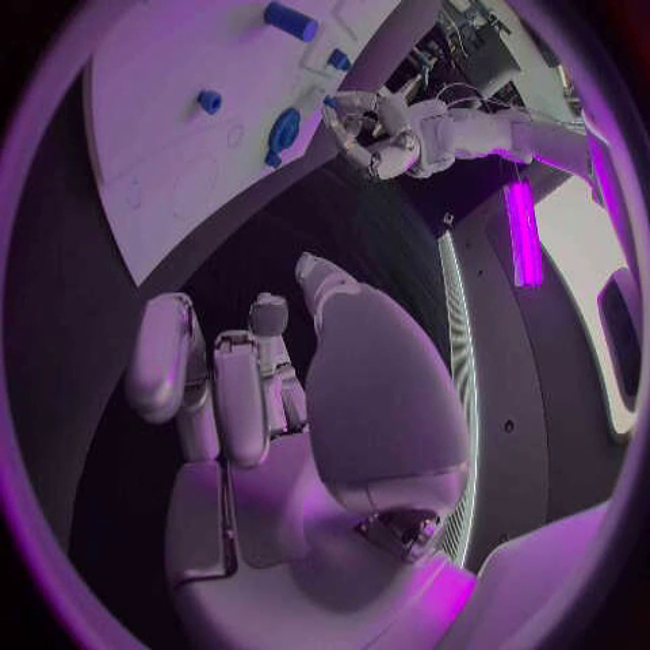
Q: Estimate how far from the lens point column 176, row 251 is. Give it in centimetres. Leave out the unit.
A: 20.0
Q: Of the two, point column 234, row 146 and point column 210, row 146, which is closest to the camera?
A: point column 210, row 146
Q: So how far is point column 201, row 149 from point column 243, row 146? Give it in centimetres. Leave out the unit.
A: 7.0
